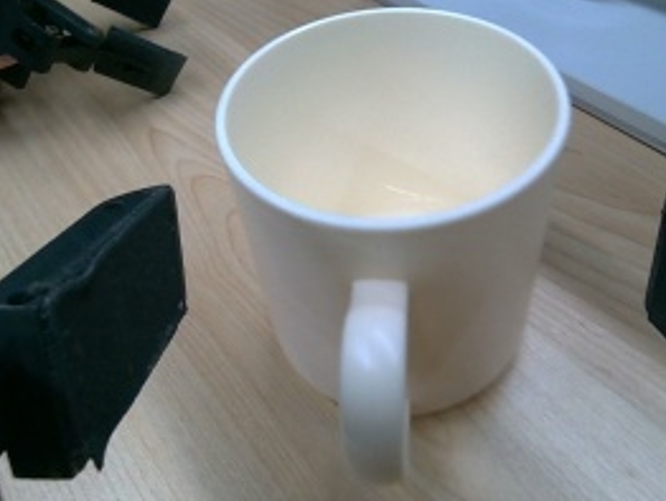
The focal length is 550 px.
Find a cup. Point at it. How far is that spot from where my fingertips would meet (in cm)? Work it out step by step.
Where the fingertips would meet: at (413, 227), depth: about 11.2 cm
Cup: at (395, 110), depth: about 17.8 cm
Ahead = object depth - fingertip depth = 17.8 - 11.2 = 6.6 cm
Right of the fingertips: about -0.1 cm
Down from the fingertips: about -3.4 cm
Total distance = sqrt(ahead^2 + right^2 + down^2) = sqrt(6.6^2 + (-0.1)^2 + (-3.4)^2) = 7.4 cm
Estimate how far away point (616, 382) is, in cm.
17.1
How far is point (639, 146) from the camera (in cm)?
24.2
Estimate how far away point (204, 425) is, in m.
0.17
